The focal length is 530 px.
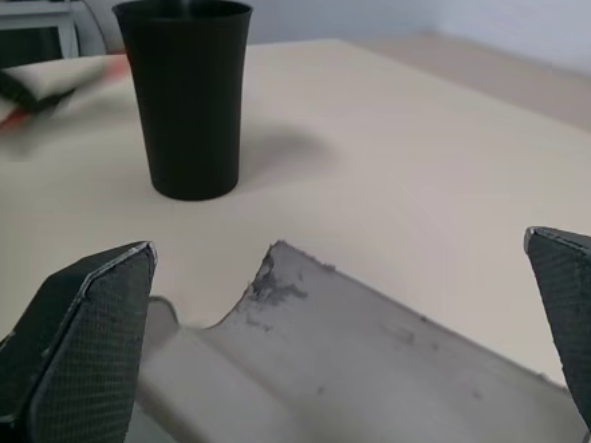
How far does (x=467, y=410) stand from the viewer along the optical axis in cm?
18.3

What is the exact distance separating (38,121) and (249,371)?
0.329 meters

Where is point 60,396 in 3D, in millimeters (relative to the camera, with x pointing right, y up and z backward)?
(-28, -21, -62)

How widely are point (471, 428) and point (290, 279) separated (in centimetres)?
9.6

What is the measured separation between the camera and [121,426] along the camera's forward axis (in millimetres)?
80

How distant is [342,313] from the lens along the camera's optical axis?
220 millimetres

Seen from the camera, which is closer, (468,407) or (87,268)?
(87,268)

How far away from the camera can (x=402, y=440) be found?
0.586 feet

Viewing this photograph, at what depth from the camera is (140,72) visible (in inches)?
11.46

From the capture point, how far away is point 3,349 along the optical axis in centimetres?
6.3

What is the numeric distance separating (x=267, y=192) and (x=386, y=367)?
0.571ft

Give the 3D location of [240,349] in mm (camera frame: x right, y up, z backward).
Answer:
(-24, -55, -223)

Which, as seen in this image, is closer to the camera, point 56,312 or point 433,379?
point 56,312

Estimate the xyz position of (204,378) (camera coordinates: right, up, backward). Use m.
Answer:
(-0.036, -0.062, -0.206)

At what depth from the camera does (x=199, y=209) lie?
1.067 ft

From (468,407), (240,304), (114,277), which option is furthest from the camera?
(240,304)

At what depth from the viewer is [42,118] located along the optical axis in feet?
1.442

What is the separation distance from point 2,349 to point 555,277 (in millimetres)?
87

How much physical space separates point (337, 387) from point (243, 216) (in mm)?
147

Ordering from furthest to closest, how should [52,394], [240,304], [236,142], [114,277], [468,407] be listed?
[236,142], [240,304], [468,407], [114,277], [52,394]

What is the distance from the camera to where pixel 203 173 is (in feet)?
1.063

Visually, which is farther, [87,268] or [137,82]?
[137,82]

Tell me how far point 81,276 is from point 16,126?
407mm
